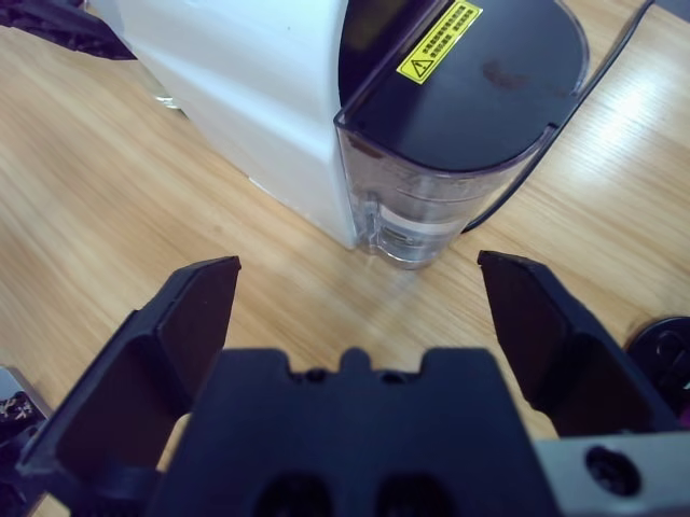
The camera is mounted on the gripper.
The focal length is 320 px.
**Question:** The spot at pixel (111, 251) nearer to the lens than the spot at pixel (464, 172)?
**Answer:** Nope.

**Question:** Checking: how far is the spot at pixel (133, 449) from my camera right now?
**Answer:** About 2.7 in.

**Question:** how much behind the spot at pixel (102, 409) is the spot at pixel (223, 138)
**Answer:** About 7.1 in.

